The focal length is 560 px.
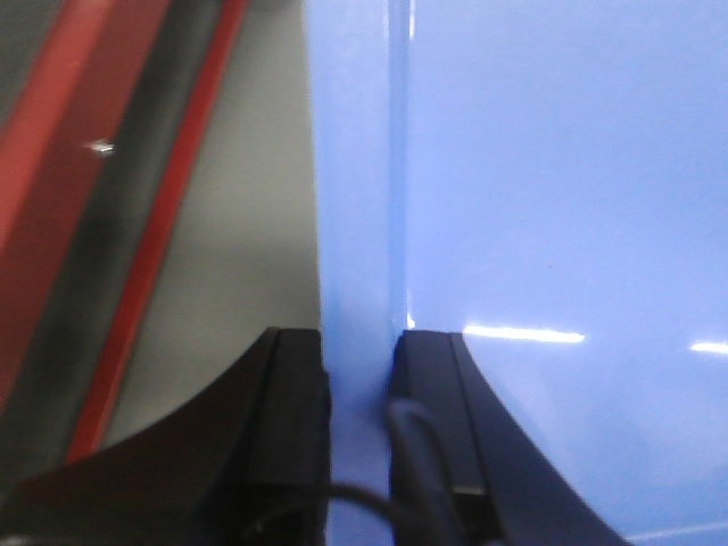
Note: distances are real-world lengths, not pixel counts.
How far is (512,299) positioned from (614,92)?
5.5 centimetres

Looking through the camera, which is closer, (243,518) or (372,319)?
(243,518)

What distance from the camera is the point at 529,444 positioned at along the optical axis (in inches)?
3.21

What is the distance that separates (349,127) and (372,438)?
0.202 ft

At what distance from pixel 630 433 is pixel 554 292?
43 millimetres

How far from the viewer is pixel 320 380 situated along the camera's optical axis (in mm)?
97

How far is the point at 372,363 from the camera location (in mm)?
111

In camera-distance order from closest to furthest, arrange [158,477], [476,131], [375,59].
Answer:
[158,477], [375,59], [476,131]

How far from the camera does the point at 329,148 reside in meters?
0.10

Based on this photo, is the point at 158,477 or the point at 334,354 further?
the point at 334,354

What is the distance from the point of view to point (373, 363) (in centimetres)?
11.1

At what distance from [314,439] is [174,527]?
0.03 meters

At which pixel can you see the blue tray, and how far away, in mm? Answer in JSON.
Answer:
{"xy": [545, 228], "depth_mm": 141}

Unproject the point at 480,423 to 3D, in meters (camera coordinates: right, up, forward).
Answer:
(0.019, -0.026, 0.084)

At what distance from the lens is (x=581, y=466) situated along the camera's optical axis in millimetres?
150

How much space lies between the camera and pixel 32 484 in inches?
2.35

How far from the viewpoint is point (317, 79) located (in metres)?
0.10

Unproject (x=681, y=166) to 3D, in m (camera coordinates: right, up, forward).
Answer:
(0.082, 0.020, 0.140)
